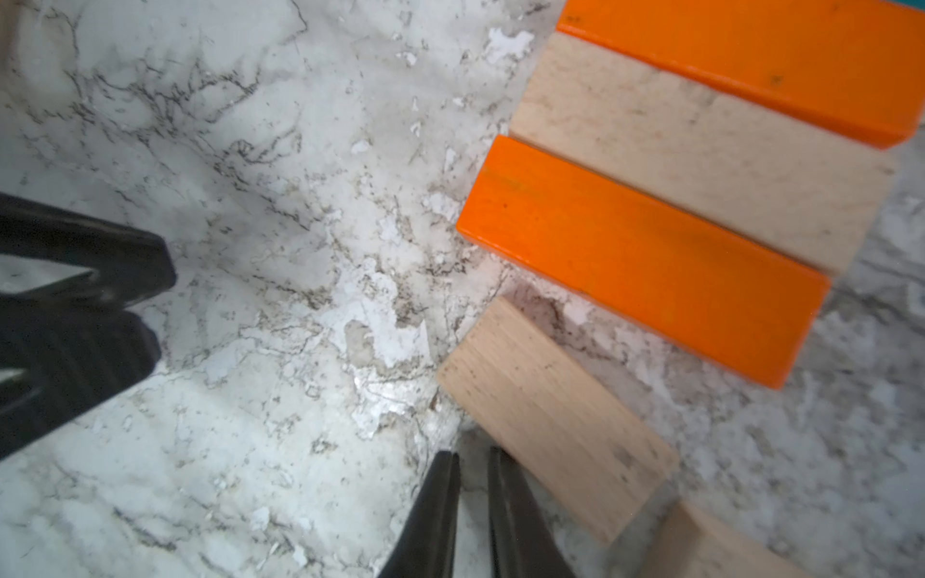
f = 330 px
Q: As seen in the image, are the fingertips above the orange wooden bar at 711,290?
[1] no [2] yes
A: [1] no
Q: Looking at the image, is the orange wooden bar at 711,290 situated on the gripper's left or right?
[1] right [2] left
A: [1] right
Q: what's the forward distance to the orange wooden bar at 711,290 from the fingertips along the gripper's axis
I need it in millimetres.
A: 9 millimetres
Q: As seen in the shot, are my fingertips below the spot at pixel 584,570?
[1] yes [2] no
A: [2] no
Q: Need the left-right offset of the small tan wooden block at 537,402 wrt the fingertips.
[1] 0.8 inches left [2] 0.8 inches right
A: [2] 0.8 inches right
